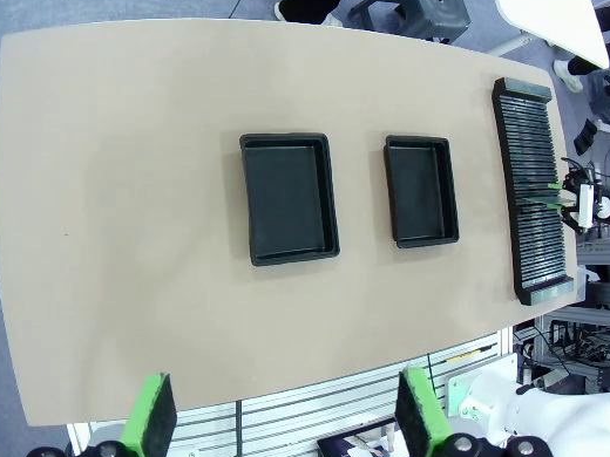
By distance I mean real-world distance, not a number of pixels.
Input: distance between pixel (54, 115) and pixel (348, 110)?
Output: 465 mm
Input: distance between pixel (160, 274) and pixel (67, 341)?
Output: 168 mm
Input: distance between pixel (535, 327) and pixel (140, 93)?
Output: 2119 mm
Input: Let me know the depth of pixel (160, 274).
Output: 568 mm
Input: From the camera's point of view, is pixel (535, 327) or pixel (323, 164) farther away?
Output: pixel (535, 327)
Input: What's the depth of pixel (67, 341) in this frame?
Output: 513 mm
